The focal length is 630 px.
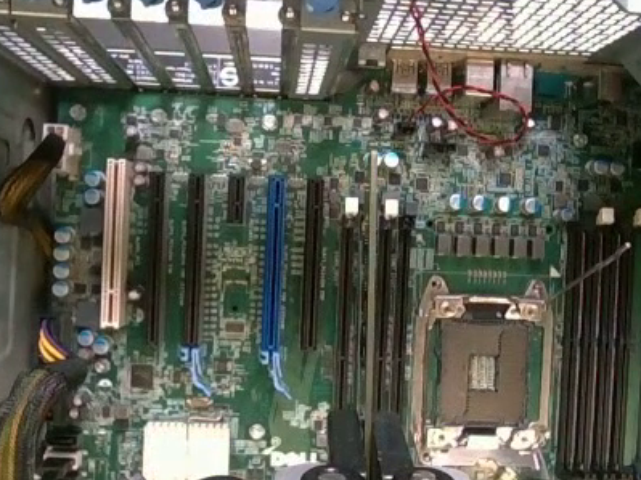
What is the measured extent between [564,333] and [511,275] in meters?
0.044

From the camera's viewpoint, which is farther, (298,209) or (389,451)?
(298,209)

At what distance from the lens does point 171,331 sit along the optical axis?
33.7 cm

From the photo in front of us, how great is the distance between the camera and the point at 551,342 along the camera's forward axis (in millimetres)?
352

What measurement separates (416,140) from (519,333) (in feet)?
0.396

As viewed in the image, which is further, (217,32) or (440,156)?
(440,156)

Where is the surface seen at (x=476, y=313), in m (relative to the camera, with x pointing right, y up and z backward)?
(0.086, -0.041, -0.349)

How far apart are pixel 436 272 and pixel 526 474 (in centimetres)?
12.3

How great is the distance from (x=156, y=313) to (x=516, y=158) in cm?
21.2

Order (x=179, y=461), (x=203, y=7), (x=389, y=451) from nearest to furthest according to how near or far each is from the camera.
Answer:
(x=389, y=451), (x=203, y=7), (x=179, y=461)

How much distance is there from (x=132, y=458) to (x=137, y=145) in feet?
0.550

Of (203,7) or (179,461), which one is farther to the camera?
(179,461)

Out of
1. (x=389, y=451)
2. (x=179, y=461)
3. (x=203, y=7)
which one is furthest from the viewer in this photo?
(x=179, y=461)

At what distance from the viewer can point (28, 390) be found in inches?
10.02

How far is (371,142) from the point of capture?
0.345m

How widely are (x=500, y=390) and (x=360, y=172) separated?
0.143 m

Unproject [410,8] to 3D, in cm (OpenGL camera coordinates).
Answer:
(3.3, 8.4, -23.1)

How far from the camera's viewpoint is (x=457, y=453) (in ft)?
1.134

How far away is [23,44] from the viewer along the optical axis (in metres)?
0.260

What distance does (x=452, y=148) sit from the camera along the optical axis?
0.340m

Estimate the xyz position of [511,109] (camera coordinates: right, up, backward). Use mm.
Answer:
(102, 69, -338)

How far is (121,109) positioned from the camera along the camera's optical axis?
336 millimetres

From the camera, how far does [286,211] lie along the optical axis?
341 millimetres
